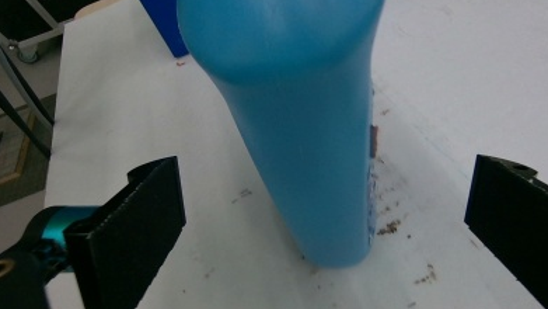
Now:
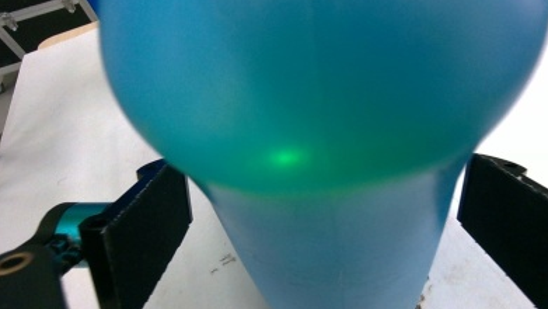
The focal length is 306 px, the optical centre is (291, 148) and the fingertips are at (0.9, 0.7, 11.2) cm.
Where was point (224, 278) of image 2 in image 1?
[243, 206]
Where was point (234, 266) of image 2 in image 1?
[250, 197]
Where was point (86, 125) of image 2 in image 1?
[125, 87]
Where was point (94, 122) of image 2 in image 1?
[132, 84]
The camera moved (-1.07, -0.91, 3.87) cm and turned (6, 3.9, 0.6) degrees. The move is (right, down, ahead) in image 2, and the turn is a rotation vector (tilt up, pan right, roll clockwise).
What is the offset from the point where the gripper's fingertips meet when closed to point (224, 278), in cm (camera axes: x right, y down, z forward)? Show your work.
In image 1: (243, 206)
Lens distortion: small
Corrected for the turn = (243, 206) rotated by (-6, -3.9, -0.6) degrees = (221, 242)
Disparity in y = 242 − 278 = -36 px
Pixels from centre = 242 − 148 = 94 px
Depth = (focal length × move down − pixels from centre × move ahead) ÷ disparity = (306 × (-0.91) − 94 × 3.87) ÷ (-36) = (-278.46 − 363.78) ÷ (-36) = -642.24 ÷ (-36) = 17.8 cm
Right of the camera = (x − centre x) × depth ÷ focal length = (224 − 291) × 17.8 ÷ 306 = -3.9 cm
Down from the camera = (y − centre y) × depth ÷ focal length = (278 − 148) × 17.8 ÷ 306 = 7.6 cm
From the fingertips = (right, down, depth) − fingertips = (-3.9, 7.6, 17.8) − (0.9, 0.7, 11.2) = (-4.8, 6.9, 6.6) cm
Between the fingers? no
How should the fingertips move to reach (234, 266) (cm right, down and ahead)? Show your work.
In image 1: (250, 197)
Lens distortion: small
Corrected for the turn = (250, 197) rotated by (-6, -3.9, -0.6) degrees = (228, 232)
Disparity in y = 232 − 266 = -34 px
Pixels from centre = 232 − 148 = 84 px
Depth = (focal length × move down − pixels from centre × move ahead) ÷ disparity = (306 × (-0.91) − 84 × 3.87) ÷ (-34) = (-278.46 − 325.08) ÷ (-34) = -603.54 ÷ (-34) = 17.8 cm
Right of the camera = (x − centre x) × depth ÷ focal length = (234 − 291) × 17.8 ÷ 306 = -3.3 cm
Down from the camera = (y − centre y) × depth ÷ focal length = (266 − 148) × 17.8 ÷ 306 = 6.9 cm
From the fingertips = (right, down, depth) − fingertips = (-3.3, 6.9, 17.8) − (0.9, 0.7, 11.2) = (-4.2, 6.2, 6.6) cm
Between the fingers? no
